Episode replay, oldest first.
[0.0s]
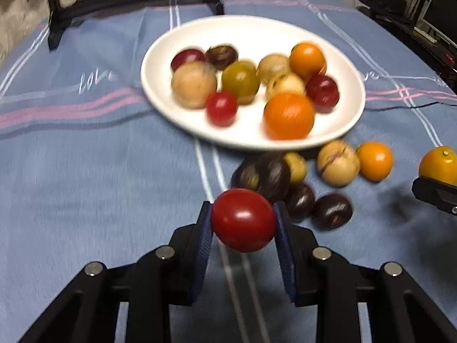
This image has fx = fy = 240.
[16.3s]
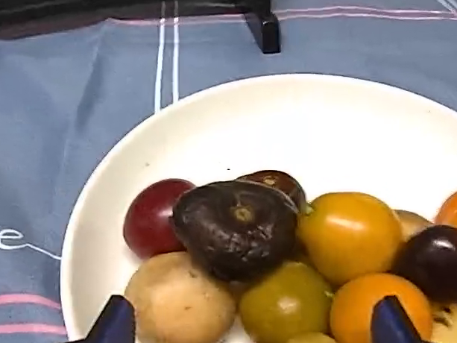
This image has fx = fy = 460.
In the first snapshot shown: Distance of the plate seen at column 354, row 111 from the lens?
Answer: 0.227 m.
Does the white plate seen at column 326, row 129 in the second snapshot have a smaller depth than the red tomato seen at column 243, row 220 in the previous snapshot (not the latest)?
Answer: No.
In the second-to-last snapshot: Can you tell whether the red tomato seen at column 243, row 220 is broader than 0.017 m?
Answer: Yes.
